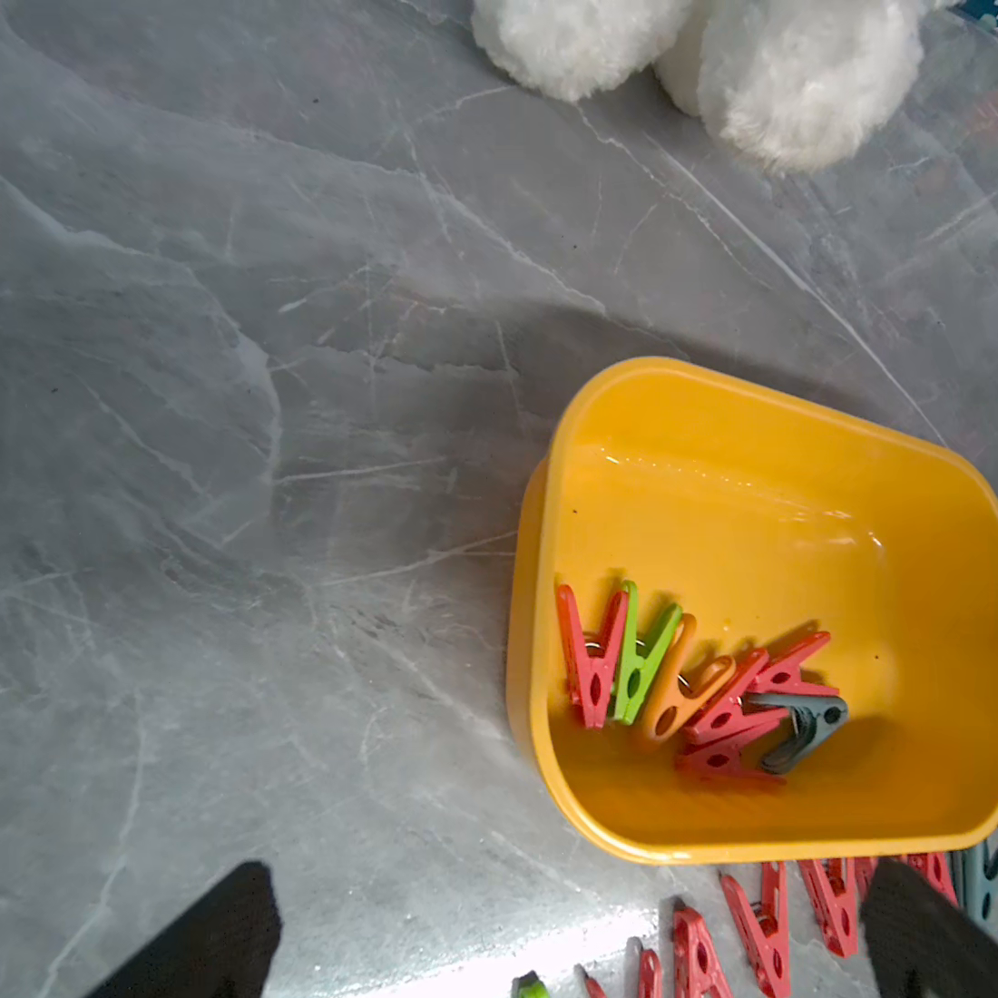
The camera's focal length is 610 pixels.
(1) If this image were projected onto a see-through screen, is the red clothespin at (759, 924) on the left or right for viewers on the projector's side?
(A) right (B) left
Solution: A
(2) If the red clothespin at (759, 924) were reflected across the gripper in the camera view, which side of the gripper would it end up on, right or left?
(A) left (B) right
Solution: A
